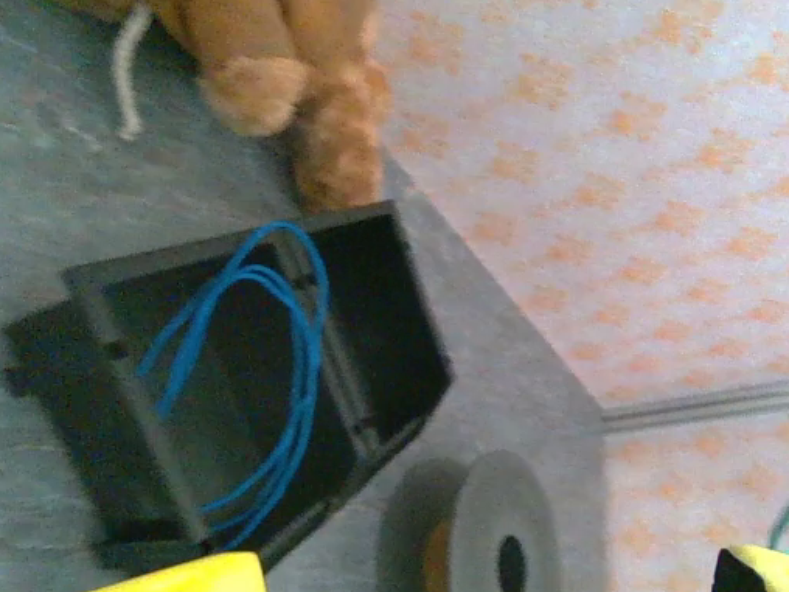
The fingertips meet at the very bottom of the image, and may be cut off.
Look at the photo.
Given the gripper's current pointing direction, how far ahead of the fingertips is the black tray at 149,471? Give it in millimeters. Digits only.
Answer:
140
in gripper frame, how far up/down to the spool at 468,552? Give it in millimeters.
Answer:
down 261
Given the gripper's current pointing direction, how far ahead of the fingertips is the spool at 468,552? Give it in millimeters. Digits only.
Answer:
276
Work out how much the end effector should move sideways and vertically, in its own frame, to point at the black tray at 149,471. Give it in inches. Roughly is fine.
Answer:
left 6, down 3
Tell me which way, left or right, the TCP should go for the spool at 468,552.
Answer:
left
